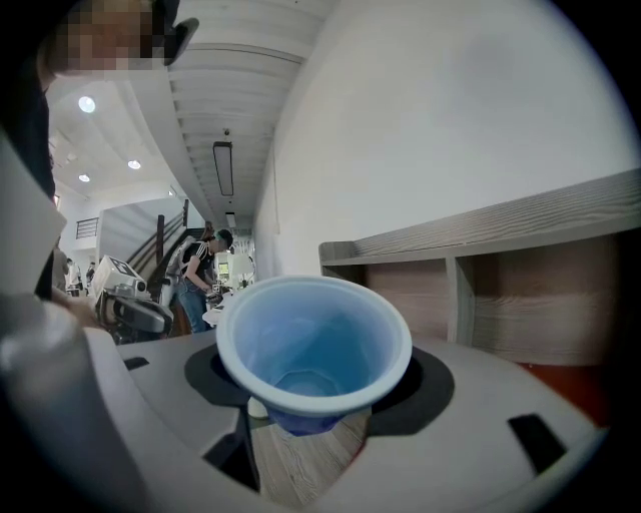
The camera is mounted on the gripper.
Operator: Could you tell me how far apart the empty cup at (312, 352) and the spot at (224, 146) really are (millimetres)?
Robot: 1880 mm.
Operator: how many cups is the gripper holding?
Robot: it's holding one cup.
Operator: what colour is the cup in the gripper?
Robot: light blue
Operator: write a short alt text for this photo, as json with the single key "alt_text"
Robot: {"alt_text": "fisheye view from a gripper holding an empty cup beside a wooden shelf, with people in a bright room behind"}
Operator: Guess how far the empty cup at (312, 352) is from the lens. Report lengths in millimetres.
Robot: 105 mm.
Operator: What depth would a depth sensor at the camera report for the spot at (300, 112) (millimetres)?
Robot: 797 mm.
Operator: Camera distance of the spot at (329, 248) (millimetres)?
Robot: 423 mm.
